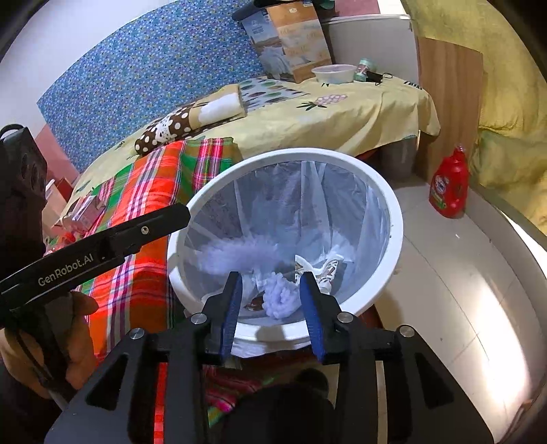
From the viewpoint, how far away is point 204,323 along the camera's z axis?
0.075 metres

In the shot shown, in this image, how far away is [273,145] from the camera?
1.832 ft

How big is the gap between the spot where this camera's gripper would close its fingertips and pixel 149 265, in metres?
0.157

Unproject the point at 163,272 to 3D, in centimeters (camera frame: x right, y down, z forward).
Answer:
(-11.8, 5.1, 21.4)

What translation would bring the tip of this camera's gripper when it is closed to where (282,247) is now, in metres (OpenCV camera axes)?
(0.024, -0.004, 0.219)

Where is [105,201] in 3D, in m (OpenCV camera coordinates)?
(-0.362, -0.059, 0.365)

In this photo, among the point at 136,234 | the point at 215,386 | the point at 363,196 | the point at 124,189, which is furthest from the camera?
the point at 124,189

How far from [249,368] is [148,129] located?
0.947m

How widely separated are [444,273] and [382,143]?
516mm

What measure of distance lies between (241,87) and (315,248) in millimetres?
1187

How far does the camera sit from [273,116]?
0.613 metres

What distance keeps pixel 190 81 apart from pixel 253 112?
32.37 inches

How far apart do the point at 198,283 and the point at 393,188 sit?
93.4 cm

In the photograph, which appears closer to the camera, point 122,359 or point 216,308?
point 122,359

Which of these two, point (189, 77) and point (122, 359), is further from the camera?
point (189, 77)

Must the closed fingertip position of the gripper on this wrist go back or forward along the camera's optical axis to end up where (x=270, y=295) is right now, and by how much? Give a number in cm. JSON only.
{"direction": "forward", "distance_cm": 6.3}

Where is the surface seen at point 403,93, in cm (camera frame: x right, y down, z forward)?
(50.3, -50.1, 54.0)

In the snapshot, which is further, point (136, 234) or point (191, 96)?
point (191, 96)

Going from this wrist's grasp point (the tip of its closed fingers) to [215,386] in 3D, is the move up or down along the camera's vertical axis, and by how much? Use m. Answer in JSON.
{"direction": "down", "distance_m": 0.137}

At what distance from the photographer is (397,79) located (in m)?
0.622

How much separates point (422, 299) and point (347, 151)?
21.45 inches

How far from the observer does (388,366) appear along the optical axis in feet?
0.199

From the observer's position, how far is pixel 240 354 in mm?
133

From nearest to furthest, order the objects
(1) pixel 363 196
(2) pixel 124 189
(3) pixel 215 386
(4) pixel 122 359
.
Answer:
(4) pixel 122 359 < (3) pixel 215 386 < (1) pixel 363 196 < (2) pixel 124 189

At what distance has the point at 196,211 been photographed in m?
0.256

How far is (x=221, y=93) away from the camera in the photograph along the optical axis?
2.283 feet

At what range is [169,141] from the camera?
28.63 inches
